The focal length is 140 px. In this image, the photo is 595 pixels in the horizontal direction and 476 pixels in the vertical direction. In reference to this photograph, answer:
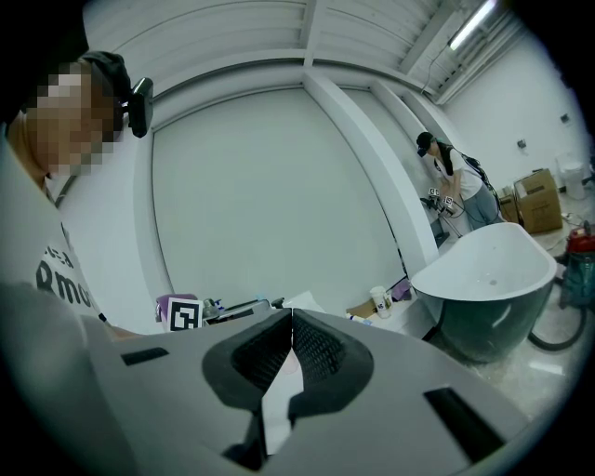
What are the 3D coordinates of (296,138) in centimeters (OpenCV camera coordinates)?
(0.9, -75.1, 89.5)

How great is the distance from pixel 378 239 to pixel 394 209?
0.777ft

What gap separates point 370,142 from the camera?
0.781 m

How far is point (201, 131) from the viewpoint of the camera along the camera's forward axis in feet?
2.647

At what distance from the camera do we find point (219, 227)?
0.757m

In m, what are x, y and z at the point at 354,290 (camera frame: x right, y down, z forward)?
(0.380, 0.319, 0.827)

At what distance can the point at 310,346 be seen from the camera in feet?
0.258

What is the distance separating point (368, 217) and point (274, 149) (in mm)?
799

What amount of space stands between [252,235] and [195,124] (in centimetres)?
109.4

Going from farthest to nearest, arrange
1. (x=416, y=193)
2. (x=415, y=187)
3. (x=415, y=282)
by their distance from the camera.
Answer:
(x=415, y=187)
(x=416, y=193)
(x=415, y=282)

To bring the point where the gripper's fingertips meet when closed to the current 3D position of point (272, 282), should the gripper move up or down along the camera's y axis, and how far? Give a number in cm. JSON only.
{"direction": "down", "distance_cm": 18.1}

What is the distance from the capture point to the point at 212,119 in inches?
32.70

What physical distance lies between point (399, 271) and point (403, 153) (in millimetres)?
1133

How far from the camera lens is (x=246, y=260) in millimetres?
758

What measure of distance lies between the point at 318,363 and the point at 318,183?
0.929 metres

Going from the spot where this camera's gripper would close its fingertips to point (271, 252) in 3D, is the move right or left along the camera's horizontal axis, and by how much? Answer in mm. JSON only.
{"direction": "left", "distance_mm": 122}

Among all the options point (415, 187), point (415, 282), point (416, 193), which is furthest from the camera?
point (415, 187)

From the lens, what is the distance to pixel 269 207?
80.8 centimetres

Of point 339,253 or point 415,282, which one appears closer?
point 415,282

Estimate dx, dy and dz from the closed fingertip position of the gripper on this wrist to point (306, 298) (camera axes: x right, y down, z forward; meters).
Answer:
(0.056, 0.198, 0.470)

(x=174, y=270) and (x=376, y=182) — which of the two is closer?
(x=174, y=270)

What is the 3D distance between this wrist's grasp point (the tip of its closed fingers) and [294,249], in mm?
694

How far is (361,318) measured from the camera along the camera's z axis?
2.295 ft

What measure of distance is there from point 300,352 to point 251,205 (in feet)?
2.649

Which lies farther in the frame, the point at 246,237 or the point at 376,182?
the point at 376,182

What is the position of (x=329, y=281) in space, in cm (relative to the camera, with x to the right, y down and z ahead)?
(20.7, 24.5, 81.0)

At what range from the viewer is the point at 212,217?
757 millimetres
